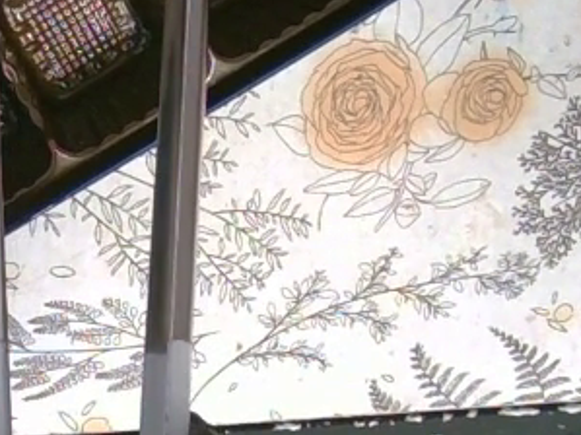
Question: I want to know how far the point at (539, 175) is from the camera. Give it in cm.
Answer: 30.7 centimetres

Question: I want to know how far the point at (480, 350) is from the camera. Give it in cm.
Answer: 32.3 centimetres

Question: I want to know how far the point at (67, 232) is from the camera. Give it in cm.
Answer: 25.5 centimetres

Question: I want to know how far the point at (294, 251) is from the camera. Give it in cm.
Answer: 28.4 centimetres

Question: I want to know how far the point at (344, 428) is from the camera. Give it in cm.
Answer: 31.5 centimetres

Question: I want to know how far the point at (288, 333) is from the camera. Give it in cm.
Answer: 29.4 centimetres

